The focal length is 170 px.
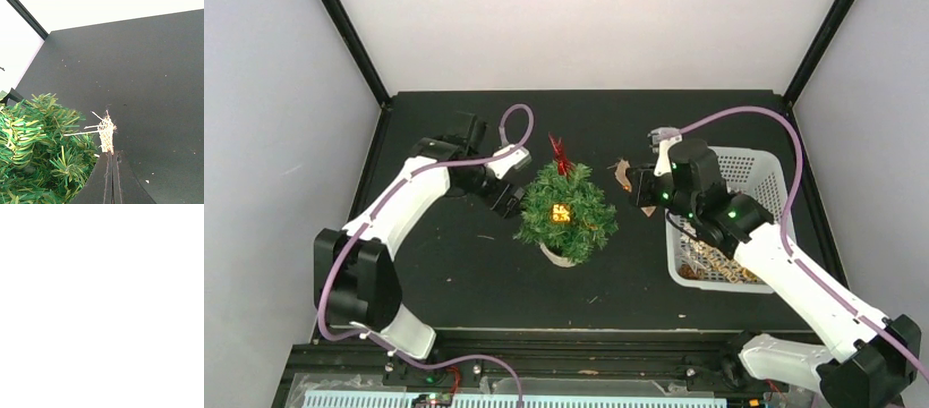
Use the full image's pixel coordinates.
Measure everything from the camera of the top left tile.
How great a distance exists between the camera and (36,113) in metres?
0.174

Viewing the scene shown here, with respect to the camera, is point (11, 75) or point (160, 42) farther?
point (11, 75)

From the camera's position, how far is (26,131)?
15.4 centimetres

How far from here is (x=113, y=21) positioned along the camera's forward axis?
0.607m

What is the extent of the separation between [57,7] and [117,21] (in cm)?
24.9

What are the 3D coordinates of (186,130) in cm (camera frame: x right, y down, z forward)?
(16.7, 5.6, 32.3)

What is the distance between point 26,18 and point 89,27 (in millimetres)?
296

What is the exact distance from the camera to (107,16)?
1.971 feet

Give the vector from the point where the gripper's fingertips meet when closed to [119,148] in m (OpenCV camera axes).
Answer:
(0.034, 0.070, 0.273)

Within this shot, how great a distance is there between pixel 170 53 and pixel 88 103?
0.257 m

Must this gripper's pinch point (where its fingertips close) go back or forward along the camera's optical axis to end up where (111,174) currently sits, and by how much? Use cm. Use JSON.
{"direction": "back", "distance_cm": 2.6}

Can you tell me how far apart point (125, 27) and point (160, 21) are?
4.56 inches

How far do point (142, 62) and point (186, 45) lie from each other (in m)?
0.116

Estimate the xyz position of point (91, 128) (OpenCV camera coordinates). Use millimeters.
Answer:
(-27, 69, 425)

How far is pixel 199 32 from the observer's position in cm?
41.7

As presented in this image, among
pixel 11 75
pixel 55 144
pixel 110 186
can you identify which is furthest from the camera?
pixel 11 75

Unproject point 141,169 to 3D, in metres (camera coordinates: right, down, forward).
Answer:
(0.079, 0.134, 0.327)

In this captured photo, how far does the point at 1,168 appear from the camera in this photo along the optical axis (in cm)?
14.7

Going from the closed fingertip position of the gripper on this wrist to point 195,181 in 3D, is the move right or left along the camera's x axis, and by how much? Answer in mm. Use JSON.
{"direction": "right", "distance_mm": 155}

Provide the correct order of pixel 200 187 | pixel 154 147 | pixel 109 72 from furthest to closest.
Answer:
1. pixel 109 72
2. pixel 154 147
3. pixel 200 187

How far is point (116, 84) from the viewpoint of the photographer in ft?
1.503

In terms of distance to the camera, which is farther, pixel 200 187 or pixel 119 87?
pixel 119 87

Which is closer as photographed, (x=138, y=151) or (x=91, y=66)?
(x=138, y=151)

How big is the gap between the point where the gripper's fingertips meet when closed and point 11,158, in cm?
10.3

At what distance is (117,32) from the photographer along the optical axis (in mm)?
564

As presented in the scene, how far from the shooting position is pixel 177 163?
303 mm

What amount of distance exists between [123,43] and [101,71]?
11.4cm
